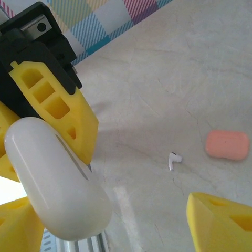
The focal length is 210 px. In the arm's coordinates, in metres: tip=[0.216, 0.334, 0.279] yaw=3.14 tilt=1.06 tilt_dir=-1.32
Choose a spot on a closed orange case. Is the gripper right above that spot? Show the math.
Closed orange case: pixel (227, 144)
Going straight down, the gripper lands at: (116, 204)
Offset right in the image: about 0.079 m
Offset up in the image: about 0.121 m
Image right, in the arm's axes = (cos(yaw), sin(yaw)) = (cos(3.14), sin(3.14)) = (-1.000, 0.002)
Image up, in the arm's axes = (-sin(yaw), cos(yaw)) = (-0.002, -1.000)
Move = offset right * image right + offset up * image up = 0.079 * (-1.000, 0.002) + 0.121 * (-0.002, -1.000) = (-0.079, -0.121) m
Goal = tip + move = (0.216, 0.334) + (-0.079, -0.121) = (0.137, 0.213) m
Length of the move = sqrt((-0.079)^2 + (-0.121)^2) = 0.145 m
Lined up (within 0.02 m)? 0.145 >= 0.02, so no
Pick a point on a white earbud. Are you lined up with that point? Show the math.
White earbud: pixel (174, 159)
Going straight down, the gripper lands at: (116, 204)
Offset right in the image: about -0.007 m (measured parallel to the ground, though from here the point appears right of the landing spot)
Offset up in the image: about 0.119 m
Image right, in the arm's axes = (cos(yaw), sin(yaw)) = (cos(3.14), sin(3.14)) = (-1.000, 0.002)
Image up, in the arm's axes = (-sin(yaw), cos(yaw)) = (-0.002, -1.000)
Move = offset right * image right + offset up * image up = -0.007 * (-1.000, 0.002) + 0.119 * (-0.002, -1.000) = (0.007, -0.119) m
Goal = tip + move = (0.216, 0.334) + (0.007, -0.119) = (0.223, 0.215) m
Length of the move = sqrt(0.007^2 + (-0.119)^2) = 0.119 m
Lined up (within 0.02 m)? 0.119 >= 0.02, so no
